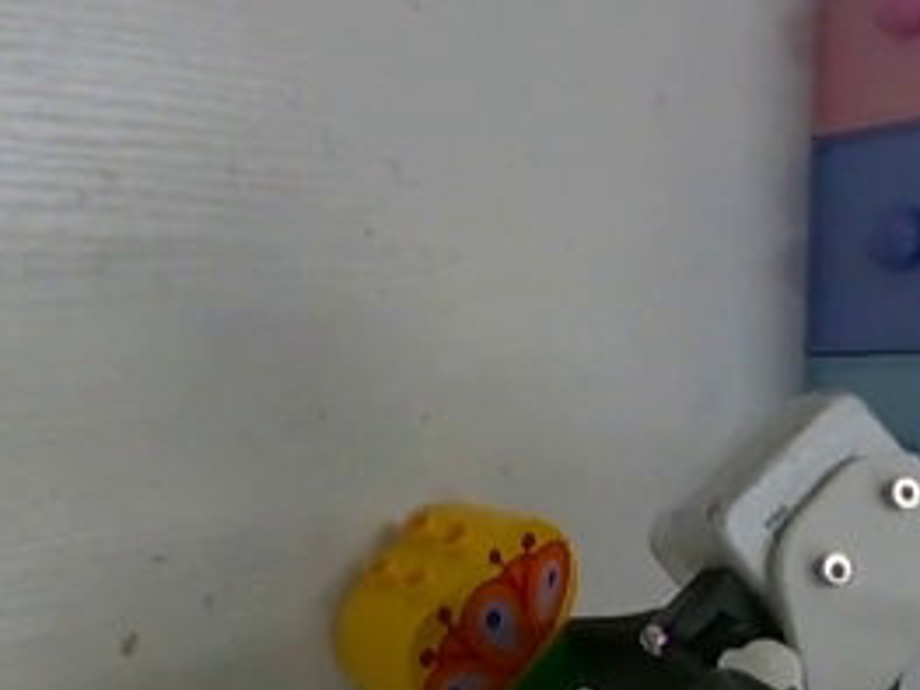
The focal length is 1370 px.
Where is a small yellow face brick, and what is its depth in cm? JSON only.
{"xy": [453, 611], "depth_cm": 34.4}
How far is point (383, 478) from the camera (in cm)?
37.7
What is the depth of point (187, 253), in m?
0.336
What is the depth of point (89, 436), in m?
0.326
